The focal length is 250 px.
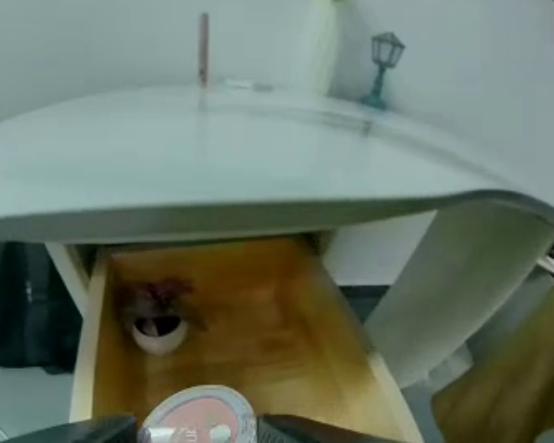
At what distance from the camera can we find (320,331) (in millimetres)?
233

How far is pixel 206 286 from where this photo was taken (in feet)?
0.916

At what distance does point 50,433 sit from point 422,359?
93.2cm

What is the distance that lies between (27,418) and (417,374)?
1337 millimetres

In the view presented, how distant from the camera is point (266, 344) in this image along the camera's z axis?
27.0 centimetres

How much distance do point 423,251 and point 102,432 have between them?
2.665 ft

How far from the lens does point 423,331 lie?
687mm

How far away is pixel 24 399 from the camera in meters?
0.390

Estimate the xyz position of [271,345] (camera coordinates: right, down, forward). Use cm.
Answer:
(-0.1, 14.1, 27.0)

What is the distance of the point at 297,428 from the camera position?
0.068 meters

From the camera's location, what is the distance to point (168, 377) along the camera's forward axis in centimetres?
20.3

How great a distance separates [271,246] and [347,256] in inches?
32.46

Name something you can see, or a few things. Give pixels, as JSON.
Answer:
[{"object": "small lamp-shaped ornament", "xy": [385, 60]}, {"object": "thin upright stick", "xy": [204, 47]}]

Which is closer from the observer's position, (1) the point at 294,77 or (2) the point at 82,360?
(2) the point at 82,360

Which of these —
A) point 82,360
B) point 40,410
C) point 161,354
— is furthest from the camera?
point 40,410

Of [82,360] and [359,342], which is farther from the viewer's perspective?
[359,342]

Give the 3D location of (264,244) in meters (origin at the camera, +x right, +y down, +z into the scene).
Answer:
(-0.013, 0.025, 0.281)

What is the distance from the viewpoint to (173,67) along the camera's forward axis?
0.538 meters
